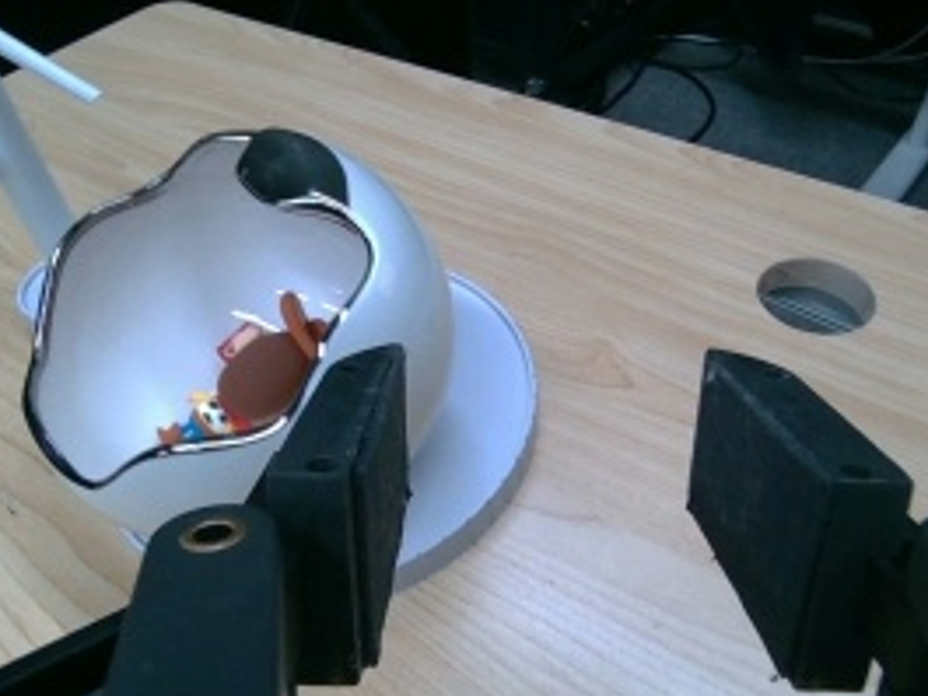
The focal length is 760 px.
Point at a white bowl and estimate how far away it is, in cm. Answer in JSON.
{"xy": [225, 236], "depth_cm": 27.8}
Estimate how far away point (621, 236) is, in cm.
36.9
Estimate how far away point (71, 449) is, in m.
0.219
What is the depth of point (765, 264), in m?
0.350
